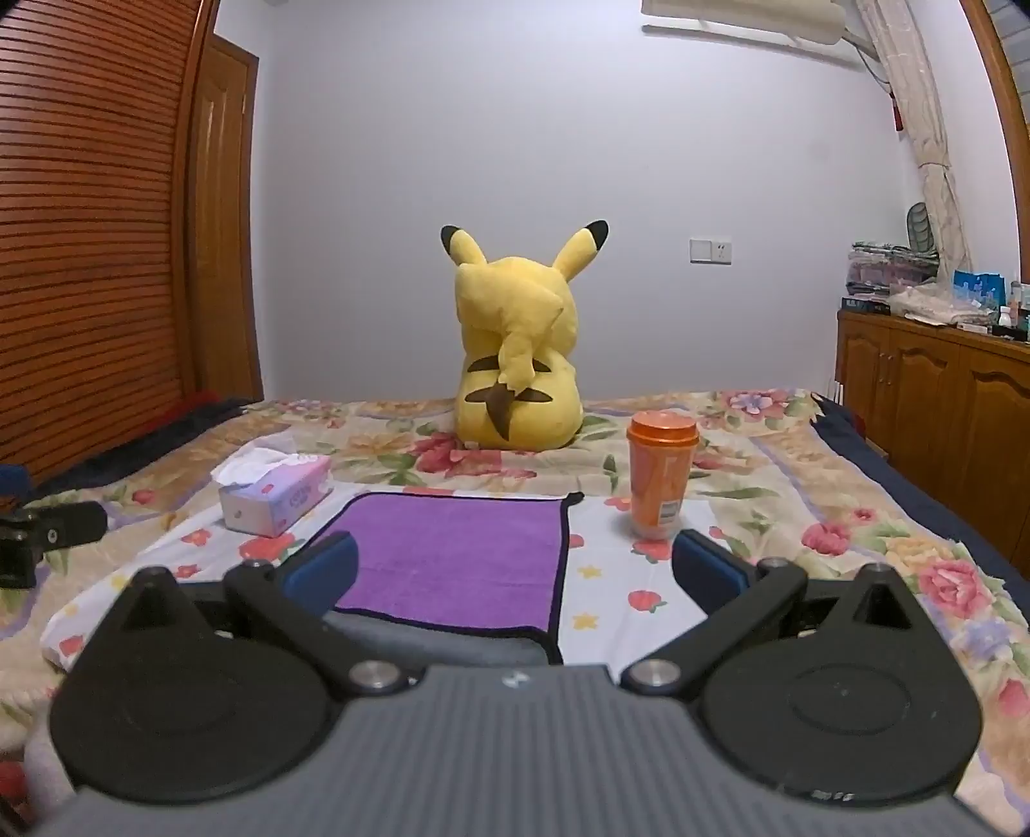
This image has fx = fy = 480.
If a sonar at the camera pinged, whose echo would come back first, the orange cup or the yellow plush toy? the orange cup
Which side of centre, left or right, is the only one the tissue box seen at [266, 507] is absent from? right
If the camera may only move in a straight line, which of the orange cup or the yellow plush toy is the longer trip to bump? the yellow plush toy
